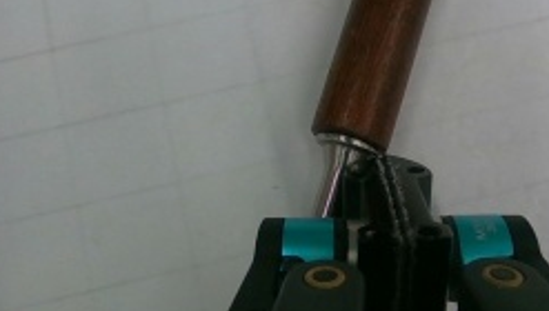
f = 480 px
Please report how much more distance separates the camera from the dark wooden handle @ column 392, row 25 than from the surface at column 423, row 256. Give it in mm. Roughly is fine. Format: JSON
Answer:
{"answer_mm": 33}
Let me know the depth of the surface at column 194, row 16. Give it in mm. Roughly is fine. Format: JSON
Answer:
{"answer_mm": 123}
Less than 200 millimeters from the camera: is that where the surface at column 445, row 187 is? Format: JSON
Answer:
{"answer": true}
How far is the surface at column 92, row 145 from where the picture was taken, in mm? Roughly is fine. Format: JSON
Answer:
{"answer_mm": 118}
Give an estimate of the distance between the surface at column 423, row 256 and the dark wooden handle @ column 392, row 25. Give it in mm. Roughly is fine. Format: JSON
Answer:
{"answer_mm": 54}
